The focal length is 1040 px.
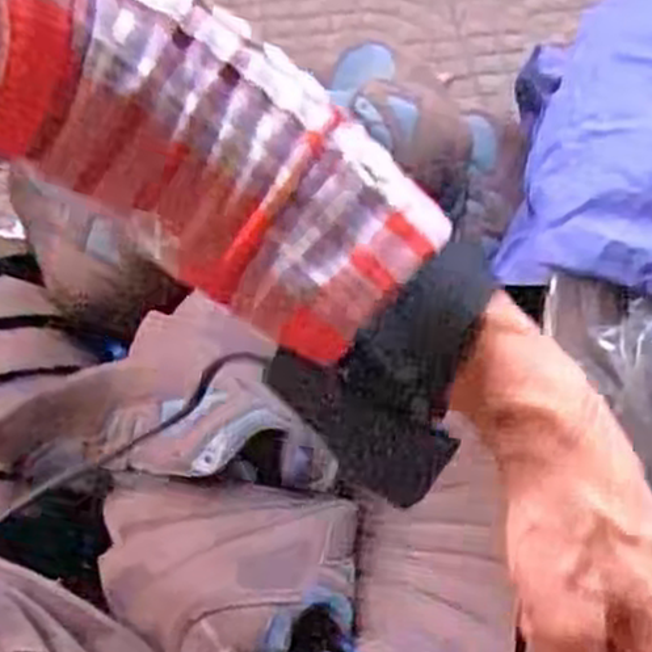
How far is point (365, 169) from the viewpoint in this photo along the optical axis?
319mm

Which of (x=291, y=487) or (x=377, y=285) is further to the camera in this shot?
(x=291, y=487)

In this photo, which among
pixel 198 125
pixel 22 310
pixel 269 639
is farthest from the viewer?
pixel 22 310

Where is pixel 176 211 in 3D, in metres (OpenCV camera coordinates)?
(-0.046, -0.036, 0.340)

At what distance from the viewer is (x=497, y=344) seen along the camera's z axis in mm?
321

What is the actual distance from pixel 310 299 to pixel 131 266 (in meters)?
0.477

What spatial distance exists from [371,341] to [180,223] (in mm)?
71

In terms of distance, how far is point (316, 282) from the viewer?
0.325 meters

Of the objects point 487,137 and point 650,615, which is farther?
point 487,137

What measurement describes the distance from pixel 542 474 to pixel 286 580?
353mm

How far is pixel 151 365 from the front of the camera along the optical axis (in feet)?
2.290

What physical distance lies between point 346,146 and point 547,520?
0.130 metres

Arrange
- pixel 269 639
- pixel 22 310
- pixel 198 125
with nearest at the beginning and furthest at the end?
1. pixel 198 125
2. pixel 269 639
3. pixel 22 310

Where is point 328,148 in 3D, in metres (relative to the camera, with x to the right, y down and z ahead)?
(0.001, -0.052, 0.315)

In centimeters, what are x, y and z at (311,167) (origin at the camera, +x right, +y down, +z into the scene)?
(-0.4, -4.7, 31.4)

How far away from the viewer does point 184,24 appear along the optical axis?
1.027 feet

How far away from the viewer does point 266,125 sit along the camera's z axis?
317mm

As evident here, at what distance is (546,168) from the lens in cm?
69.6

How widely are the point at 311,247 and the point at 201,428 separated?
378mm

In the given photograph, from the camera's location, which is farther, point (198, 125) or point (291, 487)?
point (291, 487)

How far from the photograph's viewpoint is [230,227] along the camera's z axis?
0.336 m

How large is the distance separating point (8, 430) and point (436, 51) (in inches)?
34.22

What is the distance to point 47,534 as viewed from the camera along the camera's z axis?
0.722m
